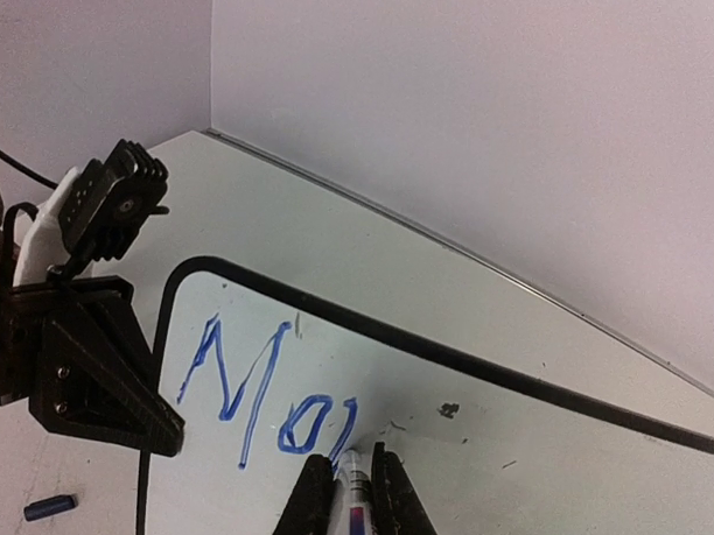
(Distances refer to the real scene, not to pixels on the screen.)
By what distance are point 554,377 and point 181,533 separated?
36.3 cm

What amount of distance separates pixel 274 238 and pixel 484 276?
10.00 inches

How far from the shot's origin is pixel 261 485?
0.480ft

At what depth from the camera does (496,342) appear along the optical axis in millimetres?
397

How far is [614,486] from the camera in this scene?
4.62 inches

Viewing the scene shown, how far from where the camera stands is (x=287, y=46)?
0.52 metres

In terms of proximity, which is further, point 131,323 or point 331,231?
point 331,231

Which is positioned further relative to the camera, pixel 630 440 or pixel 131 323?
pixel 131 323

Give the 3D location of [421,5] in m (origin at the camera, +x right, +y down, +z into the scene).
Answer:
(0.076, -0.304, 0.394)

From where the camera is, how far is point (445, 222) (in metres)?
0.53

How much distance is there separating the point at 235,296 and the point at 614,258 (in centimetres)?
44.8

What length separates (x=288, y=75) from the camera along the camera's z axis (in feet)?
1.79

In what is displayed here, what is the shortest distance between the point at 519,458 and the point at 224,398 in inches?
4.44

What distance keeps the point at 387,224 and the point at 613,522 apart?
434 millimetres

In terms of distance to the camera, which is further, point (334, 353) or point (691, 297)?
point (691, 297)

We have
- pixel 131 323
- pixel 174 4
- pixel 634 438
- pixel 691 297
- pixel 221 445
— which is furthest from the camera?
pixel 174 4

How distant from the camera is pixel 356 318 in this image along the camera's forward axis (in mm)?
132

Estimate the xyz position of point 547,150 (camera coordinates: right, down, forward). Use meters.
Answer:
(0.215, -0.131, 0.406)

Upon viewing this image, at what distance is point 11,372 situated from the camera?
5.19 inches

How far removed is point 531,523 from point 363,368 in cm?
9.2

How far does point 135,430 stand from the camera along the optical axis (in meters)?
0.15

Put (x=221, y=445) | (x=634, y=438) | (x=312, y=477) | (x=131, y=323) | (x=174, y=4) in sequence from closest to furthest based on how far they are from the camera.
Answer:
1. (x=312, y=477)
2. (x=634, y=438)
3. (x=221, y=445)
4. (x=131, y=323)
5. (x=174, y=4)

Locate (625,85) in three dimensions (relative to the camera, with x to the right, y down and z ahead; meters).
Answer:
(0.275, -0.185, 0.318)
